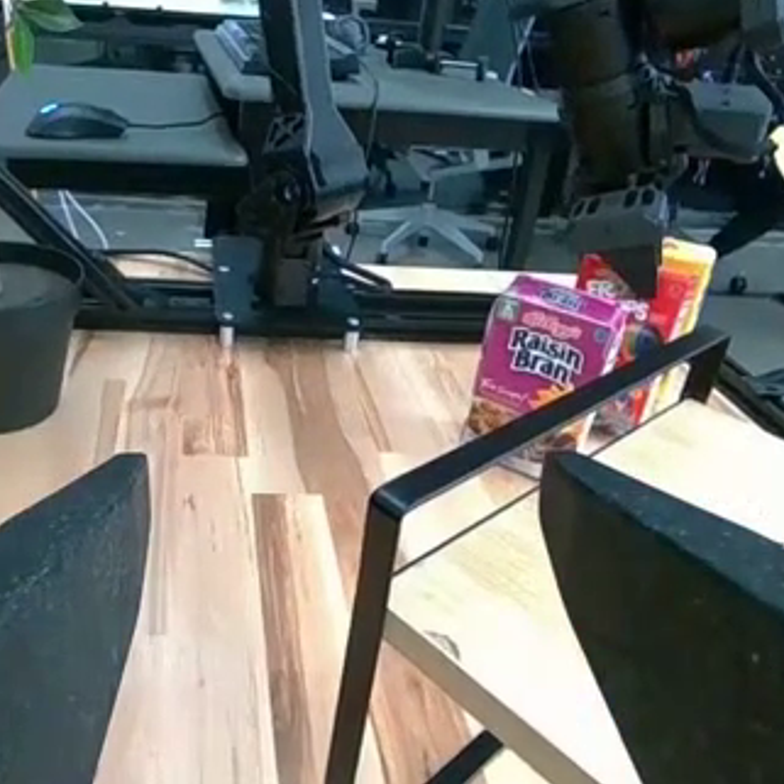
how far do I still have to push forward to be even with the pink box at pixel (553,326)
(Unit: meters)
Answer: The pink box at pixel (553,326) is 0.368m ahead.
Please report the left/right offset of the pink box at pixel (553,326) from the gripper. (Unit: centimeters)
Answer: Just about 15.6cm right.
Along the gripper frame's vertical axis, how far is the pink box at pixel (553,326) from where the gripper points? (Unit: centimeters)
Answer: It's 10.5cm down.
